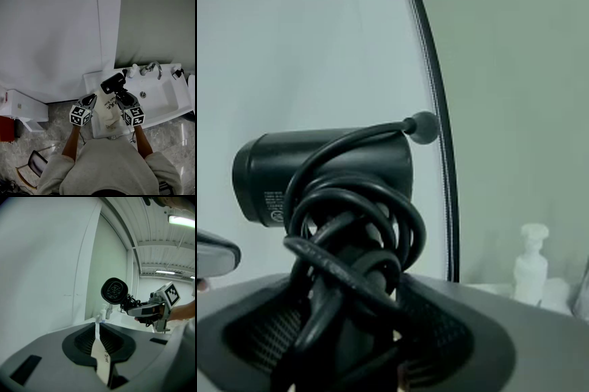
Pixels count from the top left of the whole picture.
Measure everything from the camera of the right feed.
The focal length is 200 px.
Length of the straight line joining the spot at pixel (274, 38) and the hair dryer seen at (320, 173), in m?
0.561 m
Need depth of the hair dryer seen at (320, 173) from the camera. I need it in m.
0.108 m
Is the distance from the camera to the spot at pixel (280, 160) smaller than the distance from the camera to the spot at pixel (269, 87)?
yep
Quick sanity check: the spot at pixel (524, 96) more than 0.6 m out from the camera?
nope
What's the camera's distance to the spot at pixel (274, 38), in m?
0.388 m
